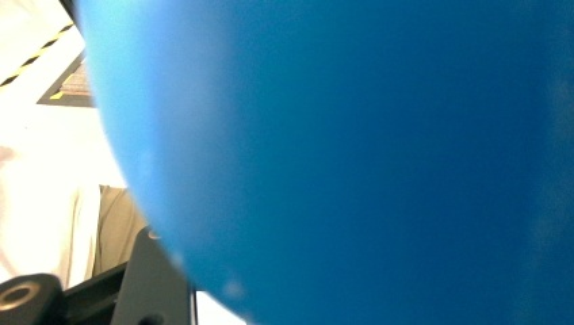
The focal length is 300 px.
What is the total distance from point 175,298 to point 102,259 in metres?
0.398

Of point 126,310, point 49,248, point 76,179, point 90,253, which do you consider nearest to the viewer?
point 126,310

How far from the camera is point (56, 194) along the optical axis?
0.366 meters

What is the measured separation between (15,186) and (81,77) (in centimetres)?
133.3

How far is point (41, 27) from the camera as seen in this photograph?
1.662 m

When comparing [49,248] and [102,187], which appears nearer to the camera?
[49,248]

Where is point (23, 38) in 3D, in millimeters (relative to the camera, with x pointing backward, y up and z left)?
(-1598, 675, 1434)

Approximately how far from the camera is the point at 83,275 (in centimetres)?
35.0

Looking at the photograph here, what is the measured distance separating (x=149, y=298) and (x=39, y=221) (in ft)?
1.186

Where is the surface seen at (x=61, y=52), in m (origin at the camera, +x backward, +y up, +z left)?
(-1.528, 0.577, 1.178)

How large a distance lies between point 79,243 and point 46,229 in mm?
45

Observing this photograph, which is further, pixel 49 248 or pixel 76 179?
pixel 76 179

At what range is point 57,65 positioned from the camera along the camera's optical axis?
1.464 meters

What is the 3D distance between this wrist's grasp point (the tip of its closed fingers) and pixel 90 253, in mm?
380

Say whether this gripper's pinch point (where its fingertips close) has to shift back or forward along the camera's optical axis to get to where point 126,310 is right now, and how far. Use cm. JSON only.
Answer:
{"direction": "back", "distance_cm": 5.5}

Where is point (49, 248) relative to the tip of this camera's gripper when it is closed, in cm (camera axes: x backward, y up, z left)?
(-20.7, -8.8, 26.8)

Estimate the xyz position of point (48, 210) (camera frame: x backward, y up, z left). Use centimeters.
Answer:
(-34.1, -5.7, 27.8)

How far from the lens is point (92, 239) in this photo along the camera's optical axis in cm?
38.0

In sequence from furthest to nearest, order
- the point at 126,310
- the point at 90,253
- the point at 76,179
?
1. the point at 76,179
2. the point at 90,253
3. the point at 126,310

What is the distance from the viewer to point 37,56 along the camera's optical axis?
1.512 metres

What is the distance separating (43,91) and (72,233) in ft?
4.532

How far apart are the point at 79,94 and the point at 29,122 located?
0.226 m

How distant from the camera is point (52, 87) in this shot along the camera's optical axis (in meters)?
1.374

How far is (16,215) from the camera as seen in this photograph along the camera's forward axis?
0.311 m

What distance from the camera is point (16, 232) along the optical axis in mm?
302

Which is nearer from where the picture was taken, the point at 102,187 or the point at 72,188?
the point at 72,188
